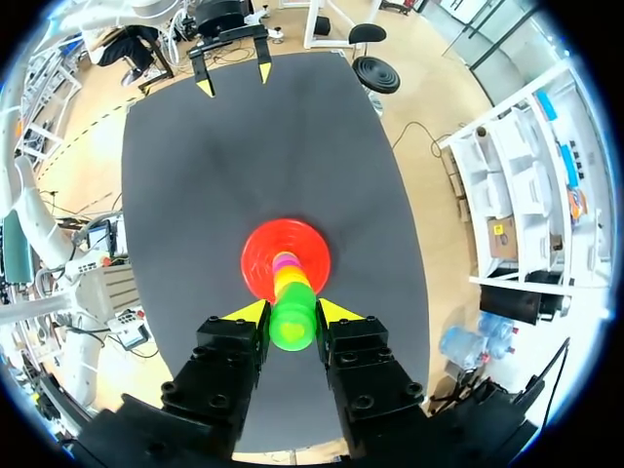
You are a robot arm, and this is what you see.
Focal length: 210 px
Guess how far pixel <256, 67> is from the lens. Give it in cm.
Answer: 42.9
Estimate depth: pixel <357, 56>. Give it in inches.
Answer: 47.5
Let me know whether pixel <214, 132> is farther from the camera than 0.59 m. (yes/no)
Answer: no
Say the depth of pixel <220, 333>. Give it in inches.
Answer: 3.0
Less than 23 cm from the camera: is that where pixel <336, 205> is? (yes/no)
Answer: no
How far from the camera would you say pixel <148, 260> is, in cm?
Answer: 37.2
